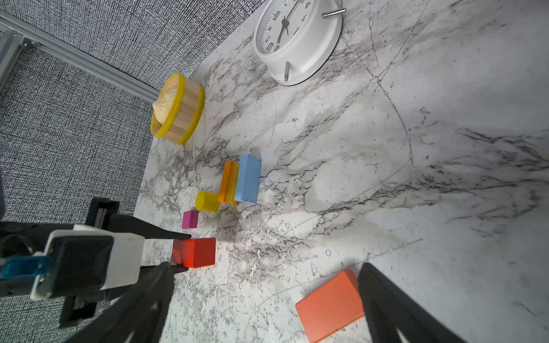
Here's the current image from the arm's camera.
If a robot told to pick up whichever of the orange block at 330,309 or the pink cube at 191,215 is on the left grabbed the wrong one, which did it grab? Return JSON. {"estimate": "the orange block"}
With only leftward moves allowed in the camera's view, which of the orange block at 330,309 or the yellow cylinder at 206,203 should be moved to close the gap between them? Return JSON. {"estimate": "the orange block"}
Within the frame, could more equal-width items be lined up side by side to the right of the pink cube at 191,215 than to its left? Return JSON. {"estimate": "yes"}
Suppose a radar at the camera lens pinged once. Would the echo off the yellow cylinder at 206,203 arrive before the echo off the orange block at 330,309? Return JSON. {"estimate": "no"}
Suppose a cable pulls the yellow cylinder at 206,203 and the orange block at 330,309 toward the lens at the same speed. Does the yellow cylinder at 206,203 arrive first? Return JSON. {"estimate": "no"}
